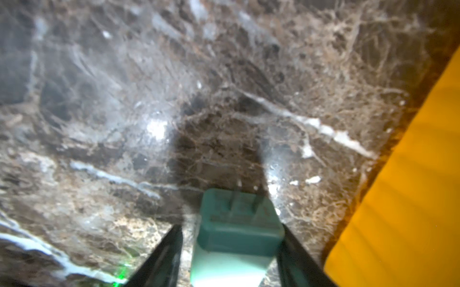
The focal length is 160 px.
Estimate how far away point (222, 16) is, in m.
0.06
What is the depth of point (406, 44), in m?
0.07
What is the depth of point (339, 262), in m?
0.11
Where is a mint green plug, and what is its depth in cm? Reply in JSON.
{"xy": [240, 237], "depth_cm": 7.5}
